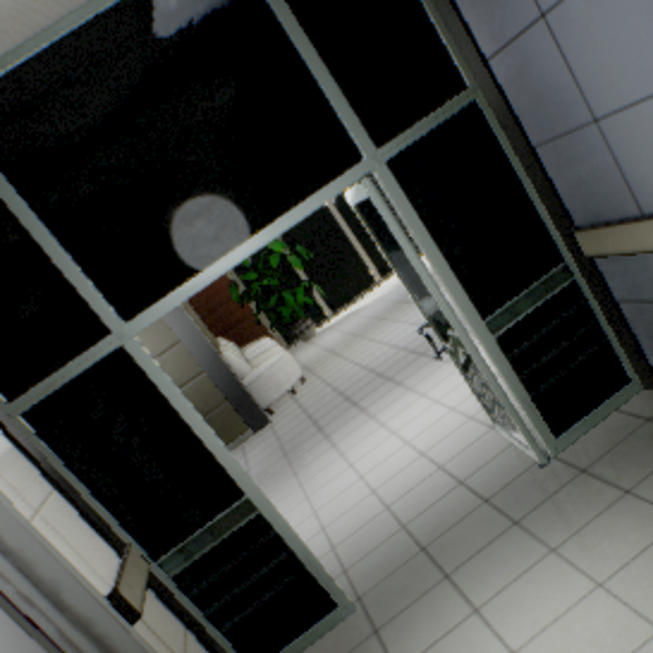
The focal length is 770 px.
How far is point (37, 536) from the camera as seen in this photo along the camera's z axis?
3296 millimetres

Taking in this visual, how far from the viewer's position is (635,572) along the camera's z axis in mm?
3058

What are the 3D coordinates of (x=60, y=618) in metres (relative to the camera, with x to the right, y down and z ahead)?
(-1.11, 1.25, 3.28)

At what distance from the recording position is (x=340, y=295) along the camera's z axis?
1781cm

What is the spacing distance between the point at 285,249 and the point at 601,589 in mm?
13480

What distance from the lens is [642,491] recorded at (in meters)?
3.60

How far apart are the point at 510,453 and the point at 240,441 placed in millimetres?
6671

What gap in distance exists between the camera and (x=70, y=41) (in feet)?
13.6

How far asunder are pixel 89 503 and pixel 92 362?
2.43 ft

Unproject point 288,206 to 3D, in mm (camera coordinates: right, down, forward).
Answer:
(-163, -581, 4317)

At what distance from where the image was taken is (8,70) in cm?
412

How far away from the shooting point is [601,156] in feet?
12.1

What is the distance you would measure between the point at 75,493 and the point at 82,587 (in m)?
0.86

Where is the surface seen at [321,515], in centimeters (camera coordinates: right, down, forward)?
(-2, 161, 633)

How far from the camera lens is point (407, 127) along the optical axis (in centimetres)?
439

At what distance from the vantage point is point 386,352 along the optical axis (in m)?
10.6
